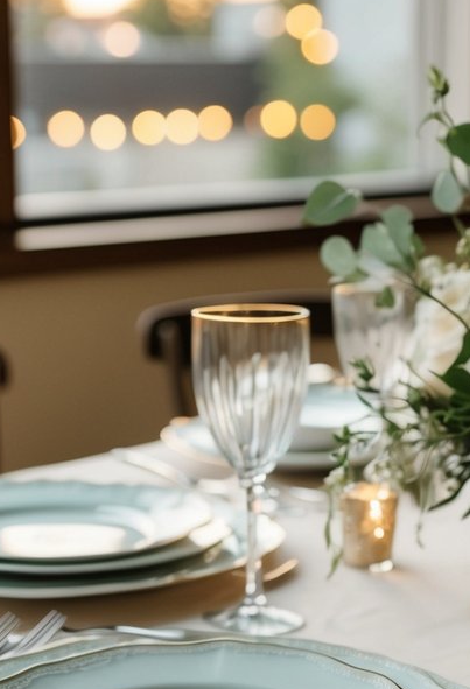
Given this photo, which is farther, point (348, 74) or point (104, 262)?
point (348, 74)

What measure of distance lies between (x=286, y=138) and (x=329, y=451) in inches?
76.3

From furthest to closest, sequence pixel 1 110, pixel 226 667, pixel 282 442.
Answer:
pixel 1 110, pixel 282 442, pixel 226 667

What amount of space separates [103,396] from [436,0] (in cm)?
161

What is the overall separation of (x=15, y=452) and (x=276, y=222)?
2.72 ft

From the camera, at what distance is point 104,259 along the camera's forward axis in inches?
104

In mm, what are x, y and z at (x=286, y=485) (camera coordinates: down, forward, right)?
(139, 1417, 51)

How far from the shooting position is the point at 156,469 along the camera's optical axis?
145cm

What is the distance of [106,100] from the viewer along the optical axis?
2.91 meters

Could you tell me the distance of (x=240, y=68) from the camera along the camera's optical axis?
319 centimetres

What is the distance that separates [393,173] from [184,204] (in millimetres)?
754

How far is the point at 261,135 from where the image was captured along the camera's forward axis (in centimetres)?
325

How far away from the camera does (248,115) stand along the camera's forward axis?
10.6 feet

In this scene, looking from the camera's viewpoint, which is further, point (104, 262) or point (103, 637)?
point (104, 262)

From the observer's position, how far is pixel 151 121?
3019 millimetres

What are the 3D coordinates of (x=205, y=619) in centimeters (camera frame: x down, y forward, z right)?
(20, 103, -2)

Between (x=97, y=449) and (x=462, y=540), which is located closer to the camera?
(x=462, y=540)

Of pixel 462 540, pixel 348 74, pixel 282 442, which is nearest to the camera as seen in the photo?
pixel 282 442

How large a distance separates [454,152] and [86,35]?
1914 millimetres

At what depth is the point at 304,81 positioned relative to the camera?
132 inches

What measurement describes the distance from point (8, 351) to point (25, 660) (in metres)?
1.72

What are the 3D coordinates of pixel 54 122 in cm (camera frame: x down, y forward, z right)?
(-44, 281, -36)

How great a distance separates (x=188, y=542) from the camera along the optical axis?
1.13 meters
